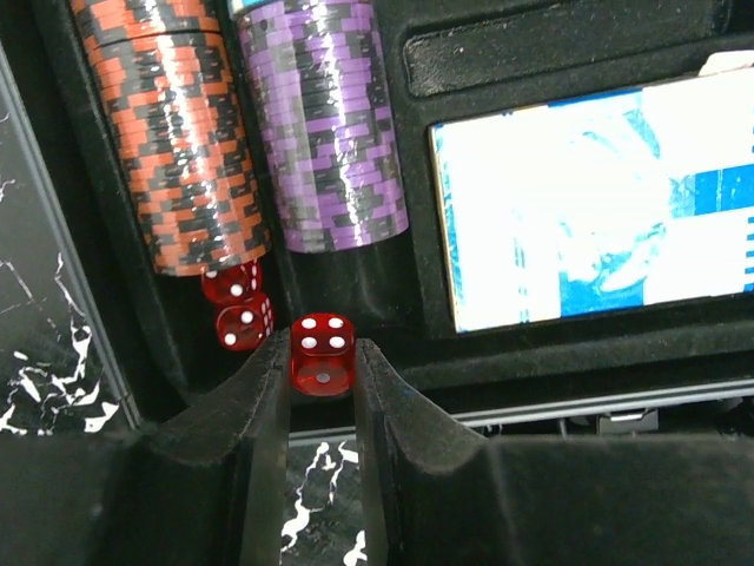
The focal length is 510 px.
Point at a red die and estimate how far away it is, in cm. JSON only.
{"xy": [323, 348], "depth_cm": 14.4}
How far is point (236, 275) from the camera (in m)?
0.175
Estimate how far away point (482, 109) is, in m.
0.151
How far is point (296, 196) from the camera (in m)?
0.146
